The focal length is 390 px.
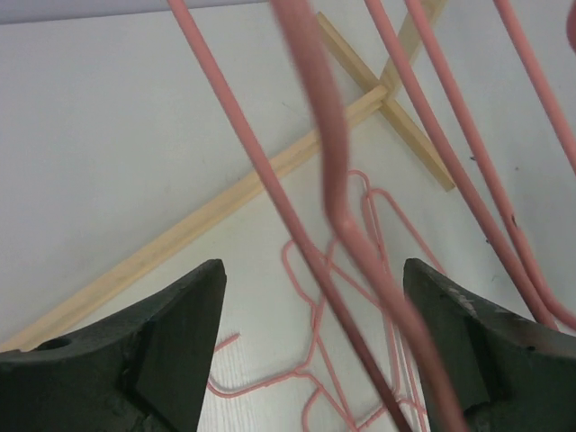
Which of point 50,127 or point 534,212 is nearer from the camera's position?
point 534,212

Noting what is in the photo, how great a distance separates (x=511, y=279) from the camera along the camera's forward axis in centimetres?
42.2

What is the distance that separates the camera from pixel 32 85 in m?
0.48

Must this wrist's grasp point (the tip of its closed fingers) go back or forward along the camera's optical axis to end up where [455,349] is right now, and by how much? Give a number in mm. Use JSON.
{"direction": "back", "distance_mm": 58}

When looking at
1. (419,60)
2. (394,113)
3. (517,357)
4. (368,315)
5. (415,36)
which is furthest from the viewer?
(419,60)

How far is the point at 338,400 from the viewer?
398 mm

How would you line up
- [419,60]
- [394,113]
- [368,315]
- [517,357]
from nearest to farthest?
[517,357], [368,315], [394,113], [419,60]

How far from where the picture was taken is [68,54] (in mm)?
487

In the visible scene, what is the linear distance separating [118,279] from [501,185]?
0.43 meters

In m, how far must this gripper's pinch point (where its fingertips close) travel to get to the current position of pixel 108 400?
0.09

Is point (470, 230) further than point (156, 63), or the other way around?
point (156, 63)

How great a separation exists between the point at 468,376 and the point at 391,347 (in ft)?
1.15

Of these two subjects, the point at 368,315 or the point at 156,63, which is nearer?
the point at 368,315

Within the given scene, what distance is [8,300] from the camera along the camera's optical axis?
0.42 metres

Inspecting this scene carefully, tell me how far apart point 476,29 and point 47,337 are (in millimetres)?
610

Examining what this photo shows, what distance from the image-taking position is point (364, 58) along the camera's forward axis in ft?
1.58

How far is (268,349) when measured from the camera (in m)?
0.41

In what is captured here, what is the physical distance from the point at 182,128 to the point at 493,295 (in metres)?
0.41

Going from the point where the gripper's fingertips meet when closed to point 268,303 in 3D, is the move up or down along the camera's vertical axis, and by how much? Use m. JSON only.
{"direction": "down", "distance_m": 0.075}

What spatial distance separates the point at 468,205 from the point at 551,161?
0.12m

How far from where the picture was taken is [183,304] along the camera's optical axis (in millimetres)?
105

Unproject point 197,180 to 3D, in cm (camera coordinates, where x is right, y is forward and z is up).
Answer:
(-10.1, 45.0, 4.0)

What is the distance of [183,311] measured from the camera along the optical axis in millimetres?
105

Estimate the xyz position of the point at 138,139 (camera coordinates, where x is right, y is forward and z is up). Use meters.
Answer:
(-0.172, 0.462, 0.089)

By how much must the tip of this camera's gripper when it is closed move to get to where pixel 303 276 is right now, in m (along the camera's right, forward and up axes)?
(0.008, 0.277, -0.047)

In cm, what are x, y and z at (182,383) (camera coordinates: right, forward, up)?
(-2.8, 10.4, -4.4)

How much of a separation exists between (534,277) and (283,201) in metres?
0.30
